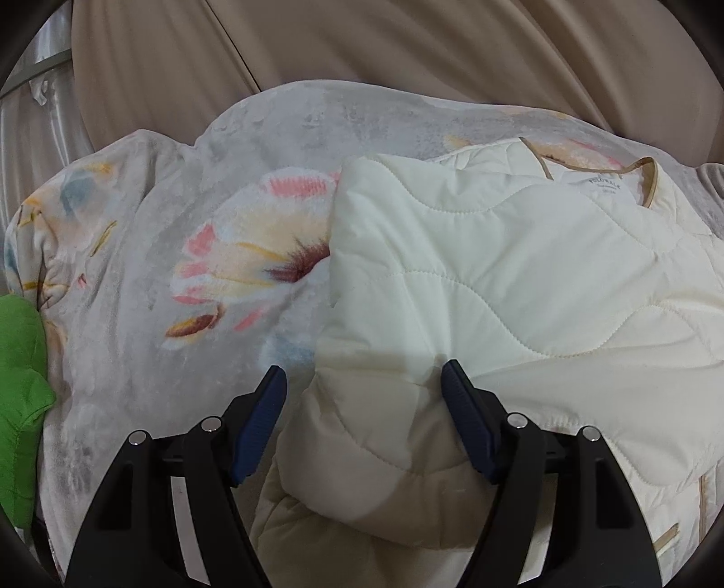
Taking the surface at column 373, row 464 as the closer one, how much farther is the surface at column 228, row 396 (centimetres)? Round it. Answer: roughly 4 centimeters
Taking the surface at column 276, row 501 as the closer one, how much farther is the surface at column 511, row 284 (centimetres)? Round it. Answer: roughly 3 centimeters
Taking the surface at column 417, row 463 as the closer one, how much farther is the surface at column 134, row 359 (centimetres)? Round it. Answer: roughly 6 centimeters
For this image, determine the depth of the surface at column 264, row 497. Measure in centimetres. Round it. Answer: roughly 9 centimeters
